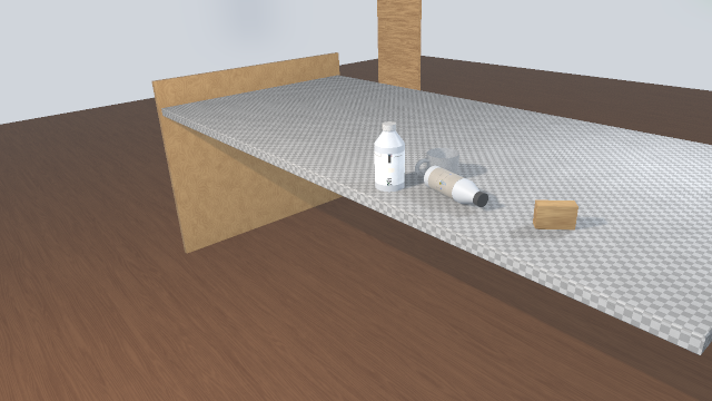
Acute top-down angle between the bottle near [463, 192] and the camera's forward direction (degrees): 30
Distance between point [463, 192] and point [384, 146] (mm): 197
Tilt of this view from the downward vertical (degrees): 66
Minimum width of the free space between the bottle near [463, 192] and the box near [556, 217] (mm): 95
